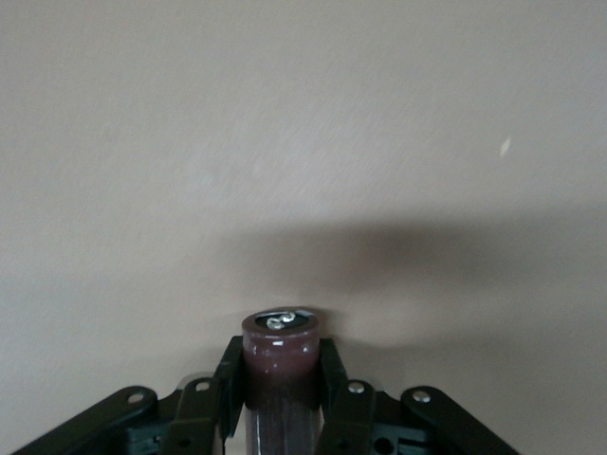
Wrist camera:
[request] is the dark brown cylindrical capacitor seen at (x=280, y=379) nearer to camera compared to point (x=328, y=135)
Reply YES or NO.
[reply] YES
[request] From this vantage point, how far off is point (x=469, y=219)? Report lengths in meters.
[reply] Point (x=469, y=219) sits about 0.150 meters away.
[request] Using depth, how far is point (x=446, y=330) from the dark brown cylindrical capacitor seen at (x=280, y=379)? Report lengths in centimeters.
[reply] That's roughly 7.4 centimeters.
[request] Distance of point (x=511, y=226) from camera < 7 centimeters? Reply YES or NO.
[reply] NO
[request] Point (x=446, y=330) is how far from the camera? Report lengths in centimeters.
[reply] I'd estimate 15.5 centimeters.
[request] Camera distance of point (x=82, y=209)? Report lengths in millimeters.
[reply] About 175 millimeters.
